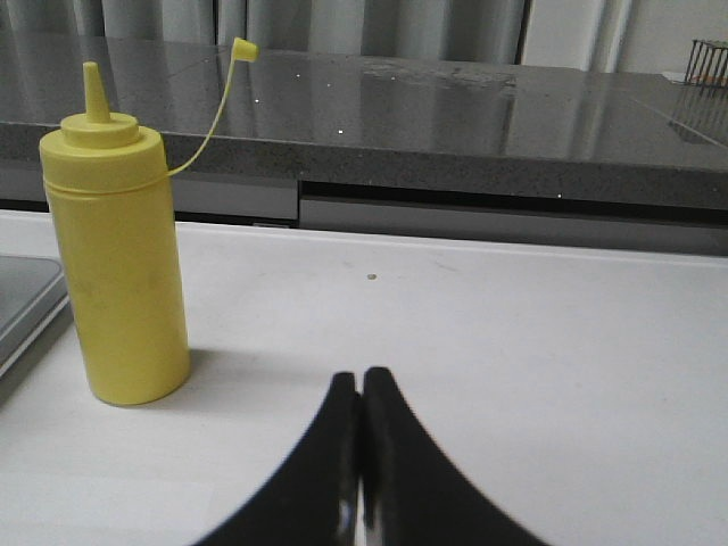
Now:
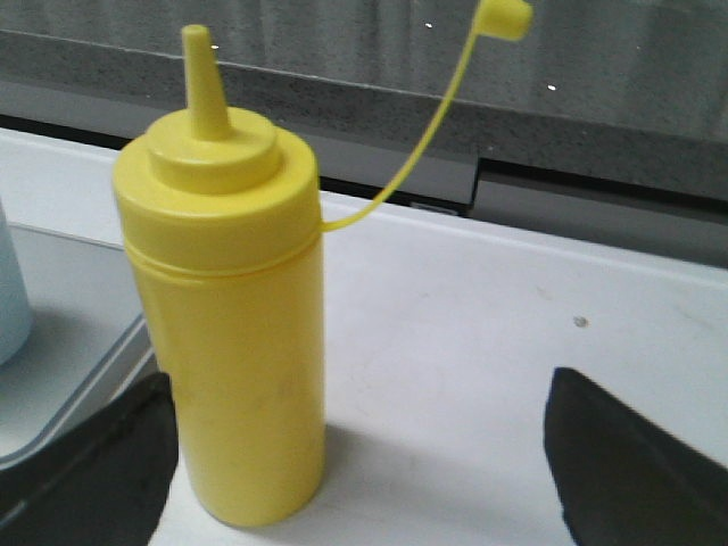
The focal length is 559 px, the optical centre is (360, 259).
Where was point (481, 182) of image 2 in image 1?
[302, 201]
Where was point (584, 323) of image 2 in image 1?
[374, 277]
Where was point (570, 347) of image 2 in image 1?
[363, 290]
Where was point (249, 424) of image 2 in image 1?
[131, 304]
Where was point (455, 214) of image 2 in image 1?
[287, 227]
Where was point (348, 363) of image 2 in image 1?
[206, 316]
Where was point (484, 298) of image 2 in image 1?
[306, 272]
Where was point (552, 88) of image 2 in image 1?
[340, 132]
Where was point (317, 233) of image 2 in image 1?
[162, 176]
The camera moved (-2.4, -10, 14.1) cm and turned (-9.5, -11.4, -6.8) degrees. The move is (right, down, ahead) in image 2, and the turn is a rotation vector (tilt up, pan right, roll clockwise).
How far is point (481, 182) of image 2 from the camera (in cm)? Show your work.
Same point in image 1: (302, 201)
Lens distortion: small
Corrected for the turn = (302, 201) rotated by (9.5, 11.4, 6.8) degrees = (427, 105)
Disparity in y = 105 - 182 = -77 px
Pixels from centre = 105 - 259 = -154 px
Depth = (focal length * move down - pixels from centre * move ahead) / disparity = (559 * (-10) - (-154) * 14.1) / (-77) = (-5590 - (-2171.4)) / (-77) = -3418.6 / (-77) = 44.4 cm
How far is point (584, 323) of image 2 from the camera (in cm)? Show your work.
Same point in image 1: (374, 277)
Lens distortion: small
Corrected for the turn = (374, 277) rotated by (9.5, 11.4, 6.8) degrees = (491, 191)
Disparity in y = 191 - 323 = -132 px
Pixels from centre = 191 - 259 = -68 px
Depth = (focal length * move down - pixels from centre * move ahead) / disparity = (559 * (-10) - (-68) * 14.1) / (-132) = (-5590 - (-958.8)) / (-132) = -4631.2 / (-132) = 35.1 cm
